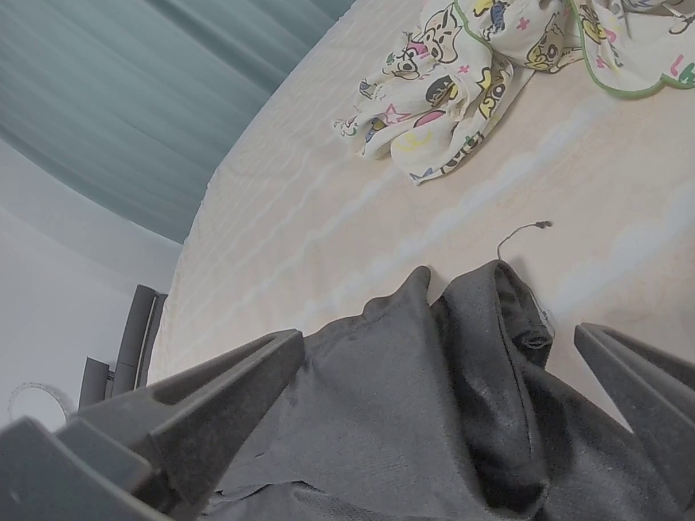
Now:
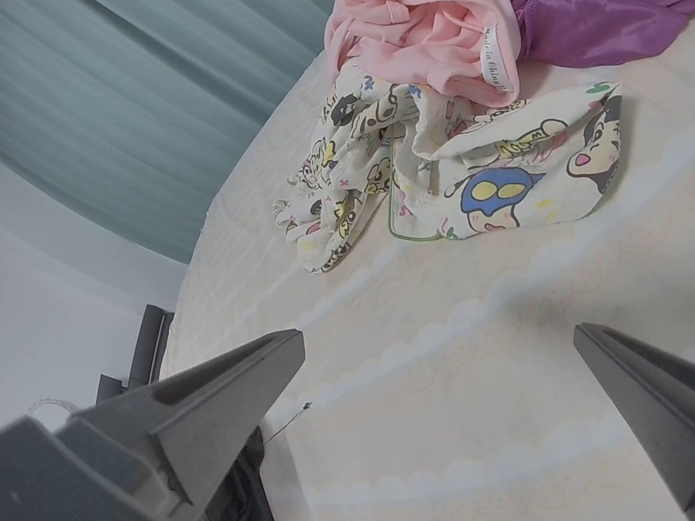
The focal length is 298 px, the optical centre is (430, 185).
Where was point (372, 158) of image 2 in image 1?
[549, 7]
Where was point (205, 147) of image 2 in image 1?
[208, 117]
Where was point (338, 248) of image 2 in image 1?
[475, 135]
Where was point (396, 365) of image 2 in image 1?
[645, 253]
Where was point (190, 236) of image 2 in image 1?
[187, 211]
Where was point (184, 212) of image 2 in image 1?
[181, 187]
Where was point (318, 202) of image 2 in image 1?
[442, 80]
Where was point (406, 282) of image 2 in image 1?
[619, 148]
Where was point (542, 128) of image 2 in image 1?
out of view
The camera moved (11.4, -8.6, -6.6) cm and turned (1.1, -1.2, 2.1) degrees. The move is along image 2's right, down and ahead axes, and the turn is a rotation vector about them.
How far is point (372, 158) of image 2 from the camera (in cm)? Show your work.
Match in image 1: (549, 7)
Lens distortion: too large to triangulate
Depth ≈ 21.9 cm
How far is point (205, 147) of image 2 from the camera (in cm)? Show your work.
Match in image 1: (208, 117)
Lens distortion: too large to triangulate
Depth ≈ 152.6 cm
